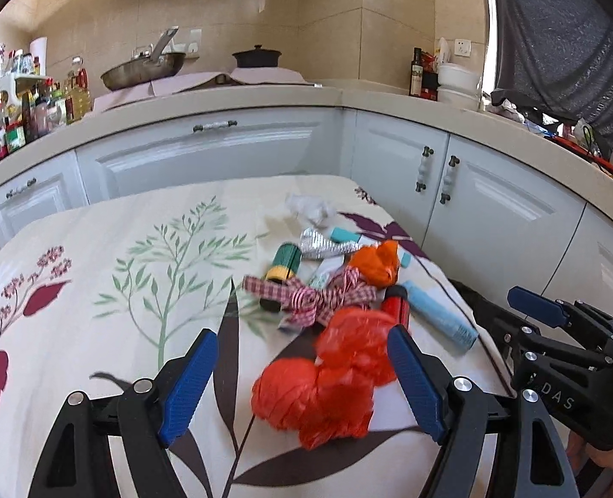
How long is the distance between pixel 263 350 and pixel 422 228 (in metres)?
0.592

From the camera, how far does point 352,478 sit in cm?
9.9

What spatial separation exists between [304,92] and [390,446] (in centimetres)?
79.6

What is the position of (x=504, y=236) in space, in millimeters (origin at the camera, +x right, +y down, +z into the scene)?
(416, -34, 436)

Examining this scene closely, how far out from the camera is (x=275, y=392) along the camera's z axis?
0.363 ft

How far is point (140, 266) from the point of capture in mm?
240

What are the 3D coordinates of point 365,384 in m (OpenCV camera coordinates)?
(0.029, 0.065, 0.112)

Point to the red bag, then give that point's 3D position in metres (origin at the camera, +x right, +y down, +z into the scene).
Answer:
(328, 383), at (0.011, 0.063, 0.111)

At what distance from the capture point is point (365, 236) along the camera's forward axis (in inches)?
11.89

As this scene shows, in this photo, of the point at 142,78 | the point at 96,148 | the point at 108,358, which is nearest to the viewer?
the point at 108,358

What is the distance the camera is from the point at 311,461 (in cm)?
10.8

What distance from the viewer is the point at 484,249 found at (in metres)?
0.490

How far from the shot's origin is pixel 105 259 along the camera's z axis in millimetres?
246

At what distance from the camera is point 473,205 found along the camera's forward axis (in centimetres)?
49.1

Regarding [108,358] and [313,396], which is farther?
[108,358]

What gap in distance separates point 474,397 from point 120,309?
25.6cm

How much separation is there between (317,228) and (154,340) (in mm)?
208

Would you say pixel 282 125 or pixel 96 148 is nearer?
pixel 96 148
